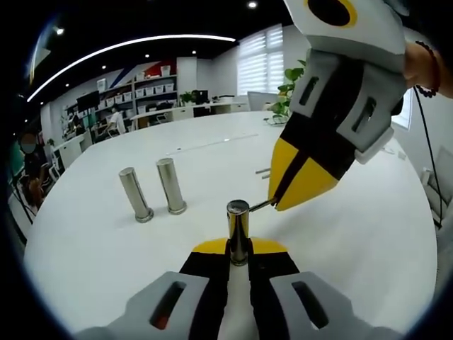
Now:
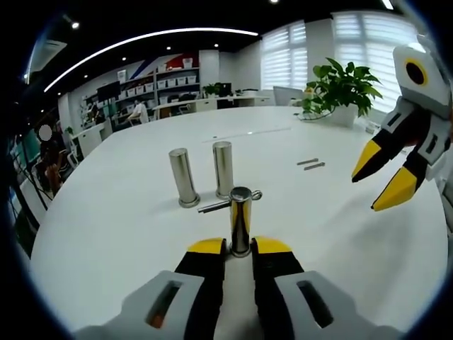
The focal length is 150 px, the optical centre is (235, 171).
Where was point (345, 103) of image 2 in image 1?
hidden
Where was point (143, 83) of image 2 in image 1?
[121, 92]
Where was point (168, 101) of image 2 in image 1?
[146, 110]
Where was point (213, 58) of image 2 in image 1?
[191, 65]
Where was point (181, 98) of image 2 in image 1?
[159, 106]
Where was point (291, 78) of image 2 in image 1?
[267, 82]
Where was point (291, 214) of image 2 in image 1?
hidden
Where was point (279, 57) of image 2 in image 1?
[256, 61]
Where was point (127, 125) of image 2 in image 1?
[106, 136]
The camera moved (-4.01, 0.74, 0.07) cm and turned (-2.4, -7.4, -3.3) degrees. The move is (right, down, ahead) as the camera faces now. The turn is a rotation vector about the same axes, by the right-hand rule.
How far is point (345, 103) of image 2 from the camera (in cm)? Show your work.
In image 1: hidden, so can't triangulate
Depth ≈ 50.3 cm
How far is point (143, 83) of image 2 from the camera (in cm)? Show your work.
In image 1: (121, 92)
Lens distortion: too large to triangulate
Depth ≈ 372.8 cm
